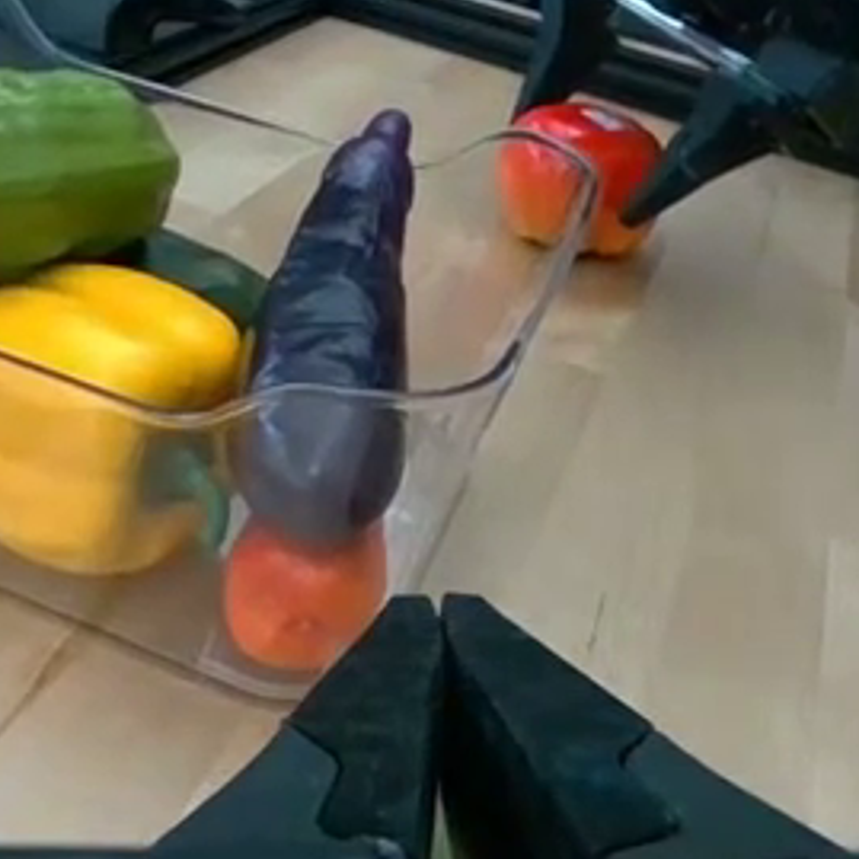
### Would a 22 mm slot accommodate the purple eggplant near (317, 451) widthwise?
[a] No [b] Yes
a

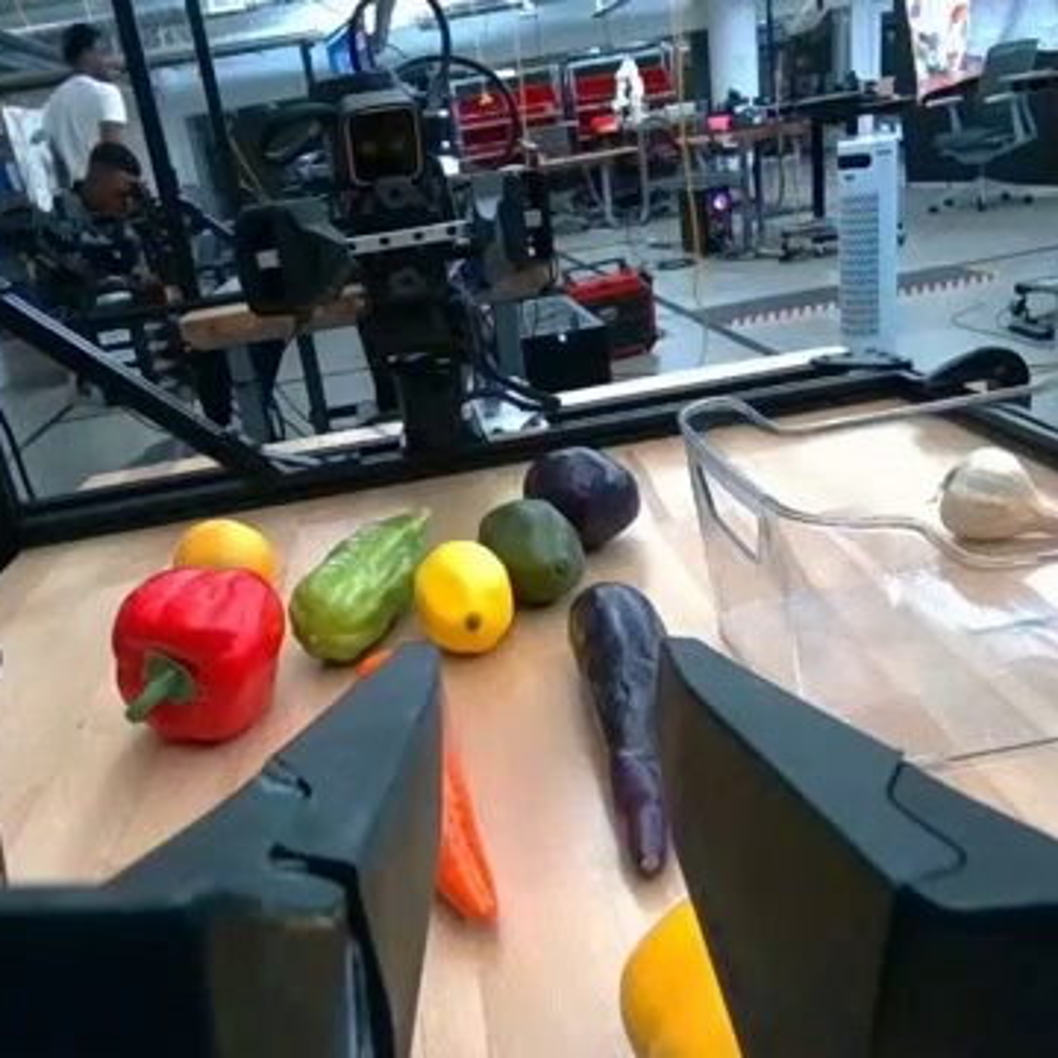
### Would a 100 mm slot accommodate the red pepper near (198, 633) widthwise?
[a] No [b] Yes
b

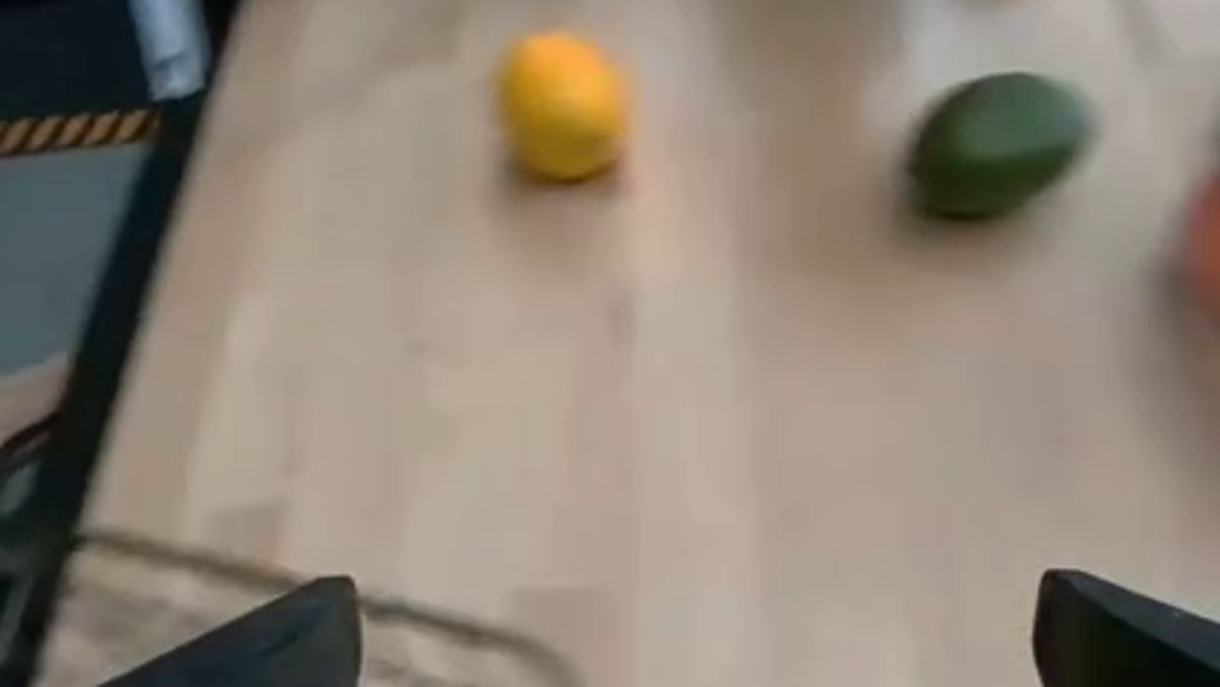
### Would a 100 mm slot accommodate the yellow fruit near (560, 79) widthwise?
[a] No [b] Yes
b

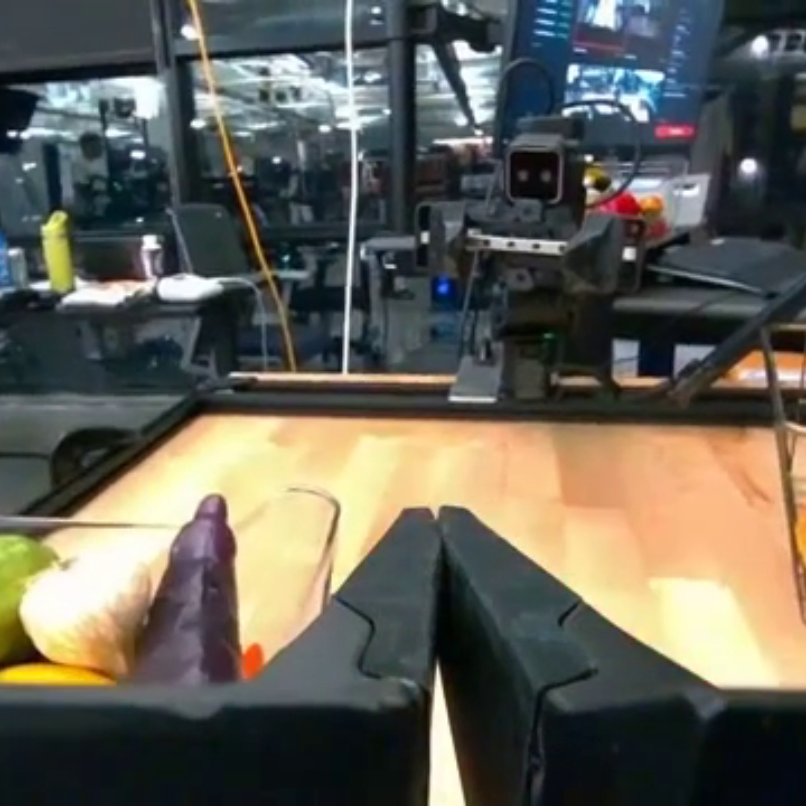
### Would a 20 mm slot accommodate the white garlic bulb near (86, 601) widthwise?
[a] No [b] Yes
a

